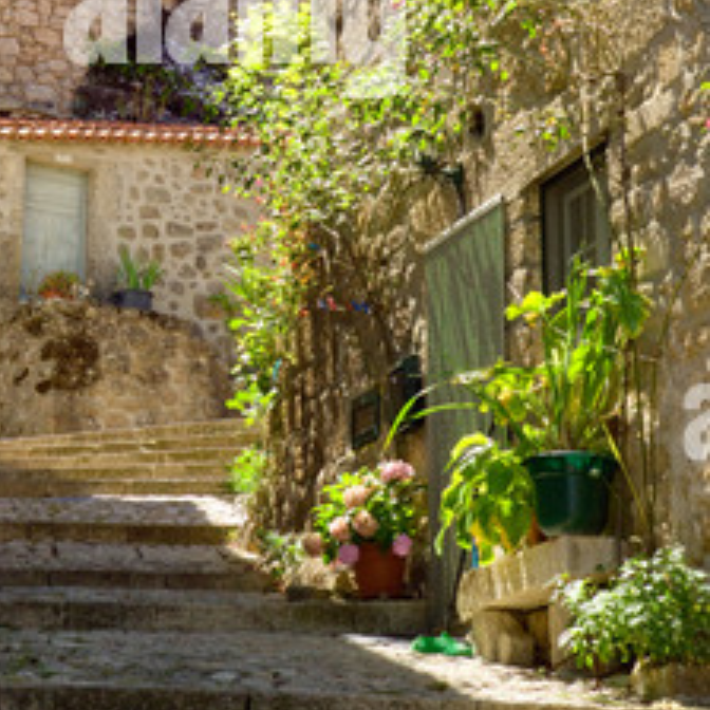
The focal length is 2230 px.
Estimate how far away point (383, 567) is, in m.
9.945
